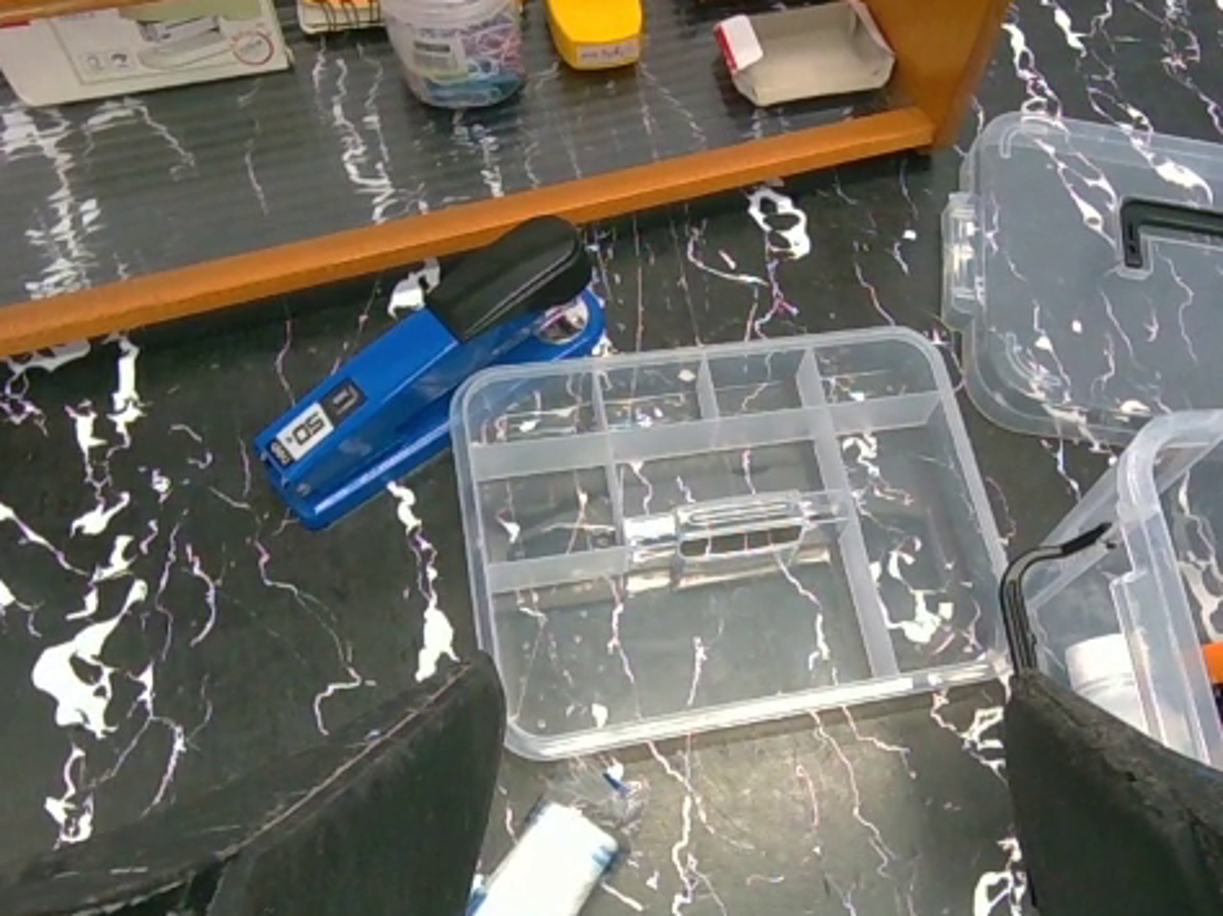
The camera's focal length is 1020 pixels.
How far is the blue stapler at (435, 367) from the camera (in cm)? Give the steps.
True size ~ 14.3 cm
Opposite edges: (270, 477), (589, 265)
Apparent size = sqrt((589 - 270)**2 + (477 - 265)**2) = 383 px
Depth = focal length * true size / apparent size = 1020 * 14.3 / 383 = 38.1 cm
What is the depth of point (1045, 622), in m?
0.423
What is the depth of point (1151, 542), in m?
0.301
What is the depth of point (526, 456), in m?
0.403
